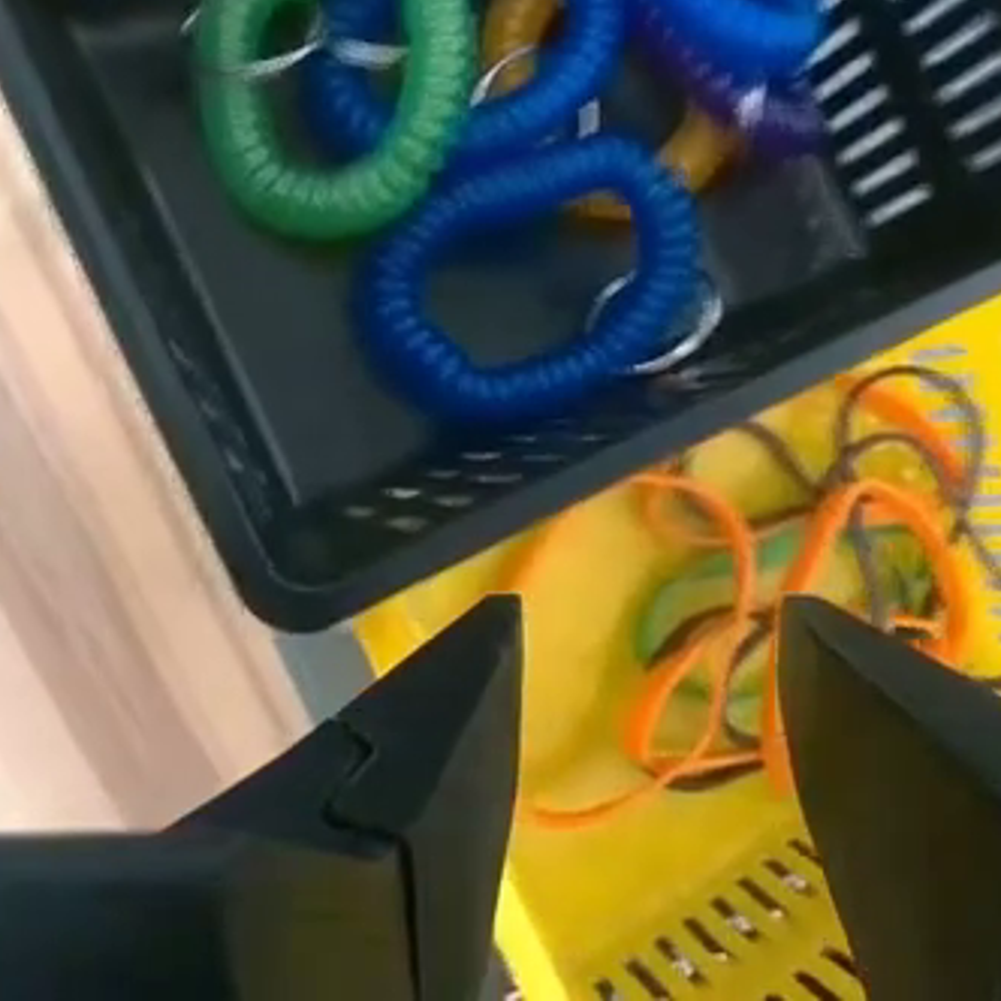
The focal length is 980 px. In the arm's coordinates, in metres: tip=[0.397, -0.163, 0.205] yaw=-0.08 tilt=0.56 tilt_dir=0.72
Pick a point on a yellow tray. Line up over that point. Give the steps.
Yellow tray: pixel (625, 893)
Where the gripper would land: (336, 542)
Gap right in the picture ≈ 0.036 m
Gap up in the picture ≈ -0.066 m
Picture right, in the arm's axes = (cos(yaw), sin(yaw)) = (cos(-0.08), sin(-0.08)) = (0.997, -0.080)
Picture up, in the arm's axes = (-sin(yaw), cos(yaw)) = (0.080, 0.997)
Move = gap right · picture right + gap up · picture up = 0.036 · (0.997, -0.080) + (-0.066) · (0.080, 0.997) = (0.031, -0.069) m
Target = tip + move = (0.397, -0.163) + (0.031, -0.069) = (0.428, -0.232) m
Length of the move = √(0.031² + (-0.069)²) = 0.076 m
Lined up already (within 0.02 m)? 0.076 ≥ 0.02, so no
